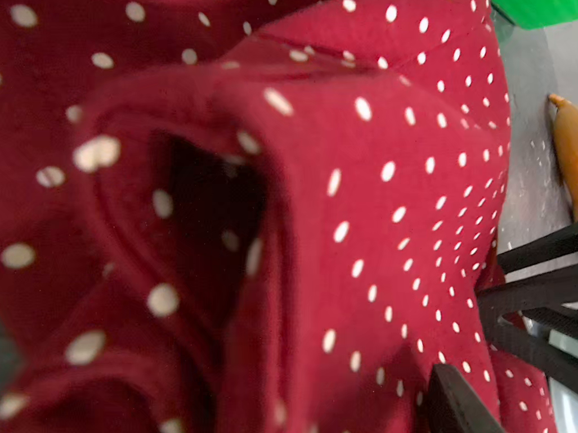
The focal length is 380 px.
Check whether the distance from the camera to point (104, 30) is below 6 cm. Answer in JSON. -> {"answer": false}
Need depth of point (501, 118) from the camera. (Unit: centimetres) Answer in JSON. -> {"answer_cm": 12.9}
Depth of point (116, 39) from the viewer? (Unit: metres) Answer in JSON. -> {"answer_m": 0.089}
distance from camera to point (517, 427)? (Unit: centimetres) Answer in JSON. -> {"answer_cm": 15.0}
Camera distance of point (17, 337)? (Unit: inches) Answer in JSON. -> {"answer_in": 3.0}
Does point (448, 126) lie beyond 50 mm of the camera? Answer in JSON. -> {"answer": true}
